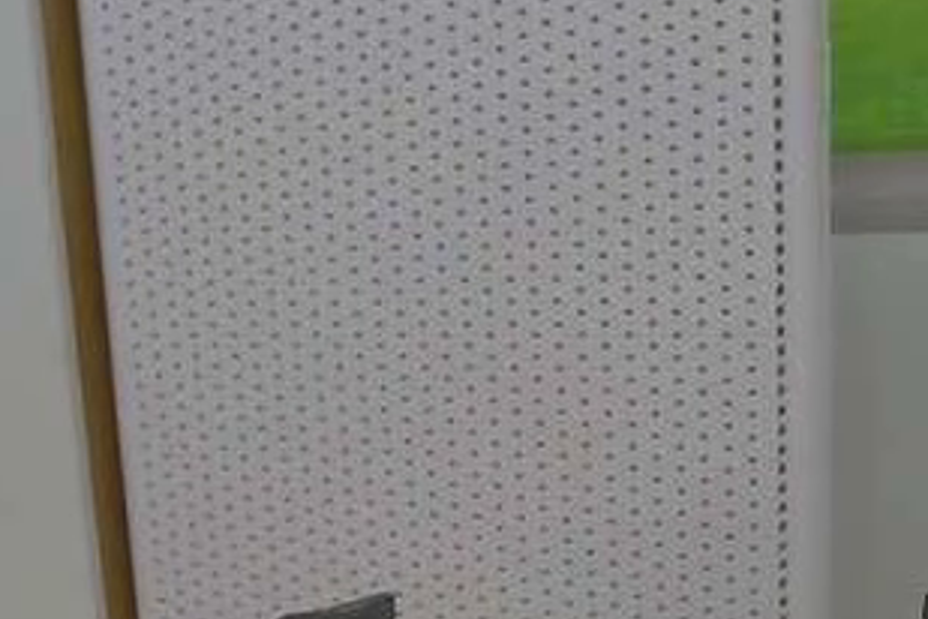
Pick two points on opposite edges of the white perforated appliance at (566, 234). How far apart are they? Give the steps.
Actual size ≈ 54.2 cm
Edges: (106, 279), (824, 209)
Size in pixels = sqrt((824 - 106)^2 + (279 - 209)^2) = 721 px
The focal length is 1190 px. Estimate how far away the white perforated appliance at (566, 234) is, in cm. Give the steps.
Depth = focal length * actual size / size in pixels = 1190 * 54.2 / 721 = 89.5 cm
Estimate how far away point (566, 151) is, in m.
0.817
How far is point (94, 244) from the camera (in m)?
0.928
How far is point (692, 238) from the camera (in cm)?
80.9
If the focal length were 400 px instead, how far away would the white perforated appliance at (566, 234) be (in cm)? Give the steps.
Depth = focal length * actual size / size in pixels = 400 * 54.2 / 721 = 30.1 cm
